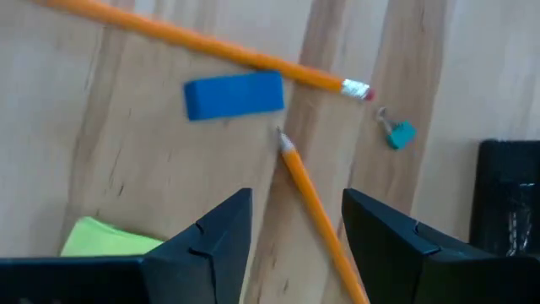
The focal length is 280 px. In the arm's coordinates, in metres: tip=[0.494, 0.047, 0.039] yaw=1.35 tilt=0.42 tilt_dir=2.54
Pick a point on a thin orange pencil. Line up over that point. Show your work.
Thin orange pencil: pixel (316, 215)
Spot straight below the gripper: (282, 188)
Gap right in the image ≈ 0.019 m
Gap up in the image ≈ -0.015 m
Image right, in the arm's axes = (cos(yaw), sin(yaw)) = (cos(1.35), sin(1.35)) = (0.219, 0.976)
Image up, in the arm's axes = (-sin(yaw), cos(yaw)) = (-0.976, 0.219)
Move = gap right × image right + gap up × image up = 0.019 × (0.219, 0.976) + (-0.015) × (-0.976, 0.219) = (0.019, 0.015) m
Goal = tip + move = (0.494, 0.047) + (0.019, 0.015) = (0.513, 0.062) m
Length of the move = √(0.019² + 0.015²) = 0.024 m
Lined up to begin with (within 0.02 m)? 0.024 ≥ 0.02, so no
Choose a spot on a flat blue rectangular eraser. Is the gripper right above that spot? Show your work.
Flat blue rectangular eraser: pixel (234, 95)
Spot straight below the gripper: (282, 188)
Gap right in the image ≈ -0.026 m
Gap up in the image ≈ 0.047 m
Image right, in the arm's axes = (cos(yaw), sin(yaw)) = (cos(1.35), sin(1.35)) = (0.219, 0.976)
Image up, in the arm's axes = (-sin(yaw), cos(yaw)) = (-0.976, 0.219)
Move = gap right × image right + gap up × image up = -0.026 × (0.219, 0.976) + 0.047 × (-0.976, 0.219) = (-0.052, -0.015) m
Goal = tip + move = (0.494, 0.047) + (-0.052, -0.015) = (0.442, 0.032) m
Length of the move = √((-0.052)² + (-0.015)²) = 0.054 m
Lined up (within 0.02 m)? 0.054 ≥ 0.02, so no
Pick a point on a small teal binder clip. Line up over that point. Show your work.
Small teal binder clip: pixel (399, 133)
Spot straight below the gripper: (282, 188)
Gap right in the image ≈ 0.068 m
Gap up in the image ≈ 0.031 m
Image right, in the arm's axes = (cos(yaw), sin(yaw)) = (cos(1.35), sin(1.35)) = (0.219, 0.976)
Image up, in the arm's axes = (-sin(yaw), cos(yaw)) = (-0.976, 0.219)
Move = gap right × image right + gap up × image up = 0.068 × (0.219, 0.976) + 0.031 × (-0.976, 0.219) = (-0.015, 0.073) m
Goal = tip + move = (0.494, 0.047) + (-0.015, 0.073) = (0.479, 0.120) m
Length of the move = √((-0.015)² + 0.073²) = 0.075 m
Lined up to begin with (within 0.02 m)? 0.075 ≥ 0.02, so no
